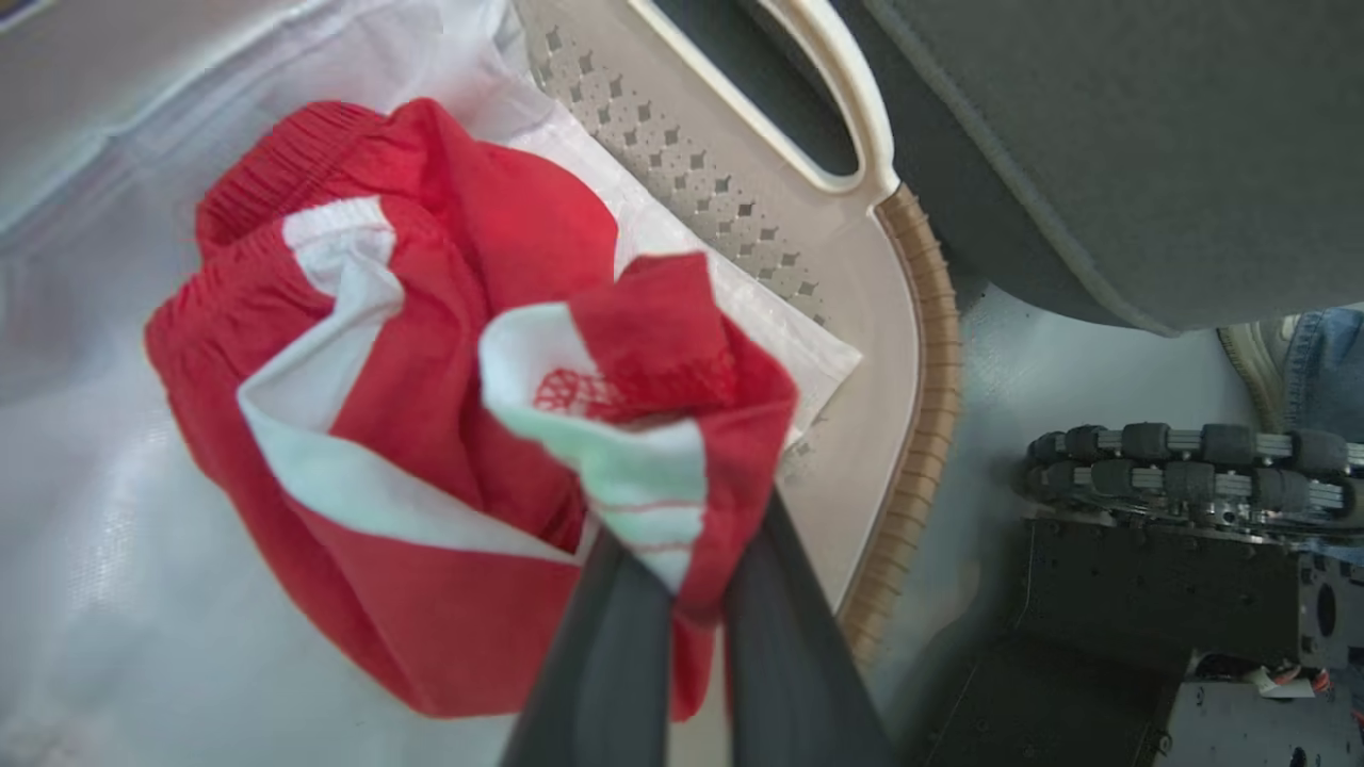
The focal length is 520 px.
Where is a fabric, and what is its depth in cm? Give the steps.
Pixel: (371, 246)
Edge pixels: (296, 603), (496, 147)
Apparent size = sqrt((496 - 296)^2 + (603 - 147)^2) = 498 px
Real size ≈ 13.2 cm
Distance from the camera = focal length * real size / apparent size = 520 * 13.2 / 498 = 13.8 cm
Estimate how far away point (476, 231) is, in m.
0.14
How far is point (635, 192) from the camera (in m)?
0.21
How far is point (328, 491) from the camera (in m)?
0.10
